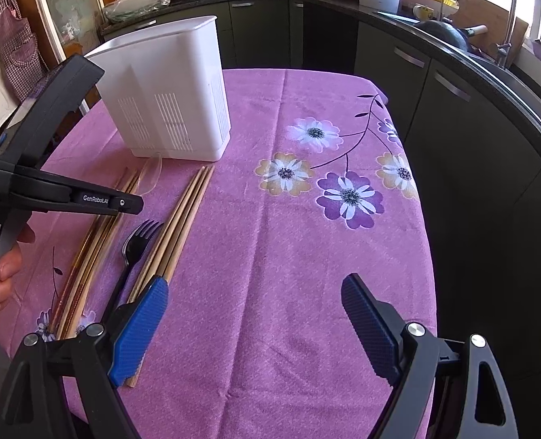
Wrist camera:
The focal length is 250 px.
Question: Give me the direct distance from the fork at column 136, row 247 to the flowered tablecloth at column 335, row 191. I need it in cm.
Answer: Straight line: 20.6 centimeters.

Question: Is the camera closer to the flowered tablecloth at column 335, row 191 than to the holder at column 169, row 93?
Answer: no

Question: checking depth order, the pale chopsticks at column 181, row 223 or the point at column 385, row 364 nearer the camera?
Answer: The point at column 385, row 364 is closer.

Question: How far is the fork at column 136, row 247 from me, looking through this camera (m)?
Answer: Roughly 0.212 meters from the viewpoint.

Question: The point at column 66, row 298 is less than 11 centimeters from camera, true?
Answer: no

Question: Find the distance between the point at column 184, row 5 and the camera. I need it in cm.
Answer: It's about 106.3 centimeters away.

